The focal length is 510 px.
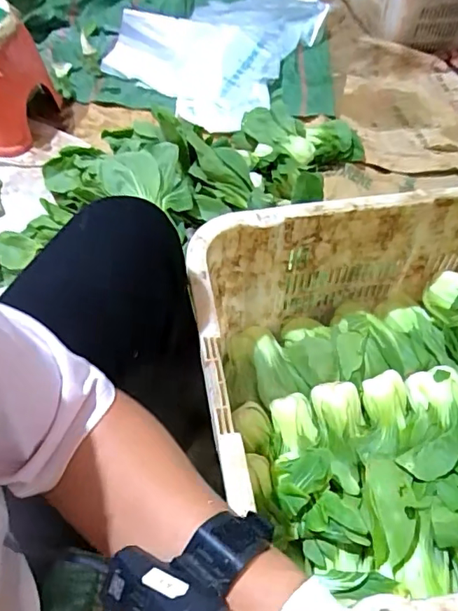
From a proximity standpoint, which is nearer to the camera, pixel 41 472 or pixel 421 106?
pixel 41 472

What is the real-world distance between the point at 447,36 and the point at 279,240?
3.793ft

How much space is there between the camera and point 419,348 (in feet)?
2.361

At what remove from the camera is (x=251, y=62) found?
4.729 feet

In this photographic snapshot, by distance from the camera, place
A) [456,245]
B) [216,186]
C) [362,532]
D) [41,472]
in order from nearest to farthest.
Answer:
[41,472]
[362,532]
[456,245]
[216,186]

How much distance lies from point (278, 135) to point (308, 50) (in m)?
0.491

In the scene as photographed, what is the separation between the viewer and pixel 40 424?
0.971ft

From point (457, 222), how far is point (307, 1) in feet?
4.309

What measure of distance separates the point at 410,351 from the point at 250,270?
0.863 ft

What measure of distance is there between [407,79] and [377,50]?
0.113m

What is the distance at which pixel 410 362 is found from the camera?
717 mm

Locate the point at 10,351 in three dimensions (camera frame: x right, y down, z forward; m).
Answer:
(-0.120, 0.028, 0.282)

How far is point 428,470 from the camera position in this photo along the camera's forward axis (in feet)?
1.955

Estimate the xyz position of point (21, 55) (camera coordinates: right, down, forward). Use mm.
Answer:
(-482, -563, 1310)

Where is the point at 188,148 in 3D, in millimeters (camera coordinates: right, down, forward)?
(-71, -273, 985)

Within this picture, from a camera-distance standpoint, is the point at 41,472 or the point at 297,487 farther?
the point at 297,487

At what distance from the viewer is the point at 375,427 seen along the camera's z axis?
0.640 metres

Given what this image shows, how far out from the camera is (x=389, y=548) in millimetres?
521

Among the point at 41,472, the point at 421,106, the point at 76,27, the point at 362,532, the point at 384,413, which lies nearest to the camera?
the point at 41,472

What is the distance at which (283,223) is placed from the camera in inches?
24.98

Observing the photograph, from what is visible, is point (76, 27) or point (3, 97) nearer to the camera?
point (3, 97)

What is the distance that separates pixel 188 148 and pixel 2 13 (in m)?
0.549

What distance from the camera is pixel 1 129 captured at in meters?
1.253
